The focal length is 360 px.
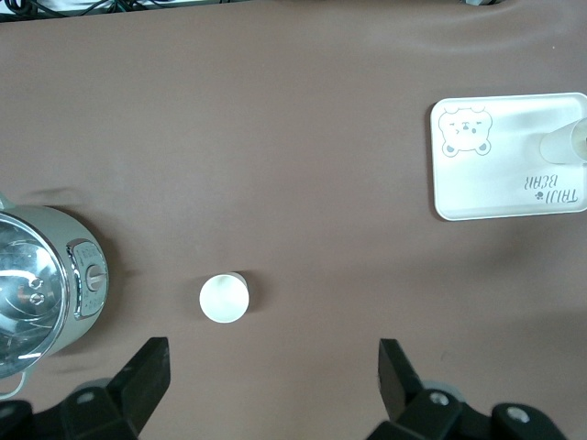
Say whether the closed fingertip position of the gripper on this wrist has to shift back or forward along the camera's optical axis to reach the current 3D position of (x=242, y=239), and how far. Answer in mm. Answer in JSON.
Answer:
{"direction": "forward", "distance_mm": 474}

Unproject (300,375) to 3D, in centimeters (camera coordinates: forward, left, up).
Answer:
(65.2, -0.7, -27.9)

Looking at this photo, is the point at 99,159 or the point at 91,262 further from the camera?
the point at 99,159

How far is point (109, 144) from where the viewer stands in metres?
0.62

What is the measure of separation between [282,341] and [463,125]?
51.7 cm

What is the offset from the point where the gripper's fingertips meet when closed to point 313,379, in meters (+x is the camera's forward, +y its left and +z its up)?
(0.490, -0.041, -0.224)

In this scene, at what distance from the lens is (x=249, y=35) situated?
624 millimetres

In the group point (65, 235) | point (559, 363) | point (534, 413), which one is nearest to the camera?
point (534, 413)

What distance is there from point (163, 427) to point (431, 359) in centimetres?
51.0

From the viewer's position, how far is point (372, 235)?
650 mm

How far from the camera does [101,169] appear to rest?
62.0cm

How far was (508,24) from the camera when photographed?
0.65m

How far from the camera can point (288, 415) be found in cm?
65.4

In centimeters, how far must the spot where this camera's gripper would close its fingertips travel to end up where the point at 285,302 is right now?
48.9

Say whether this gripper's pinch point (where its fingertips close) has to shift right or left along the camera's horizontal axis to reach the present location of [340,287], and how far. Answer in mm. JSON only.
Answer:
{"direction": "right", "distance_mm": 91}

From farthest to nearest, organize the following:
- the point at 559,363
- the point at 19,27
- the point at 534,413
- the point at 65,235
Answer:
the point at 559,363 → the point at 19,27 → the point at 65,235 → the point at 534,413

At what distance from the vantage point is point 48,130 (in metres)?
0.61

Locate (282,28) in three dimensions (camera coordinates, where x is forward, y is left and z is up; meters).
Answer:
(0.627, 0.024, 0.347)

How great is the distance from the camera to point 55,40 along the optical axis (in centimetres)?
60.7

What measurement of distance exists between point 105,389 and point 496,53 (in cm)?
77.9

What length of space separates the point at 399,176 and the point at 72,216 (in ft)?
1.92

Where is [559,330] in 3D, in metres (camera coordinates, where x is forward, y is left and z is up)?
(0.676, -0.506, -0.204)

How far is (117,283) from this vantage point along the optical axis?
0.63 metres

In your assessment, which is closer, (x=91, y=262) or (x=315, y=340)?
(x=91, y=262)

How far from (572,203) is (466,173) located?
21.7 centimetres

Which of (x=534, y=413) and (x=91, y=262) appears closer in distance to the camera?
(x=534, y=413)

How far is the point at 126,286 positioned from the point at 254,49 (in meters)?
0.48
